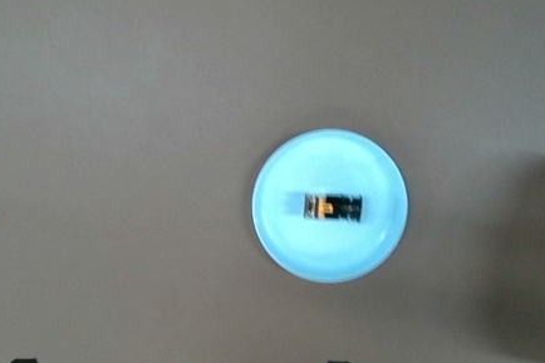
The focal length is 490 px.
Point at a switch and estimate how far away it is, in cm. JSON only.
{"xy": [332, 206], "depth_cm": 57.4}
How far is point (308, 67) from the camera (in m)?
0.594
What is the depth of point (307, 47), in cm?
59.1
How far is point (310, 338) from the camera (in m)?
0.635
